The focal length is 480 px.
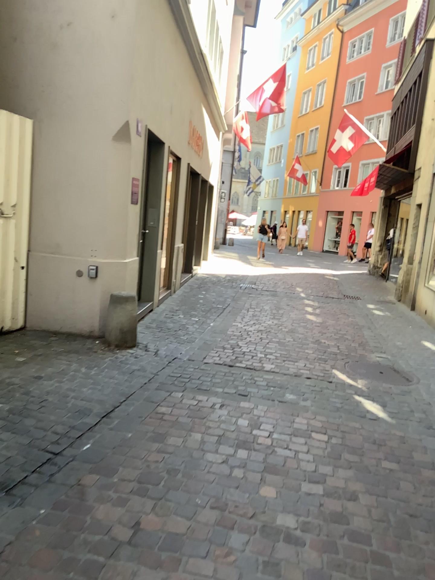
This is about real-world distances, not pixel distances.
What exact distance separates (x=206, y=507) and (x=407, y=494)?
1154 mm

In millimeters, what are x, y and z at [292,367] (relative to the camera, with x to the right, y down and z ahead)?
(733, 781, 4785)

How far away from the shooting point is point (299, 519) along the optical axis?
232cm

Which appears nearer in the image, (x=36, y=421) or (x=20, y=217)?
(x=36, y=421)

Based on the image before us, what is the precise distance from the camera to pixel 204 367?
15.0 ft

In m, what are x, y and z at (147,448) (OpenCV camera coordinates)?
(-0.42, 0.95, 2.86)

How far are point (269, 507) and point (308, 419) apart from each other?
125 centimetres

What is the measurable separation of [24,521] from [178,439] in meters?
1.08

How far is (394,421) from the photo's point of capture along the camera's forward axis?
12.2 ft

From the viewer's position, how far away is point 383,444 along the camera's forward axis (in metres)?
3.27

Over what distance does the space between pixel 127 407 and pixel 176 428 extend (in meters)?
0.46

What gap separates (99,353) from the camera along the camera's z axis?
463cm

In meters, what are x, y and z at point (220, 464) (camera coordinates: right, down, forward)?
(0.01, 1.00, 2.75)

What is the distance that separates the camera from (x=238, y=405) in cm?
369

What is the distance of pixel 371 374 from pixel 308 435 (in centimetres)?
181

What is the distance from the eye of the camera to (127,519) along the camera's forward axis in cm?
218

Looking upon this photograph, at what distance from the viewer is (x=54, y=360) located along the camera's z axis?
4.25m

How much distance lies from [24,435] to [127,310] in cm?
209

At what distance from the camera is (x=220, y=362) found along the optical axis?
15.6 ft
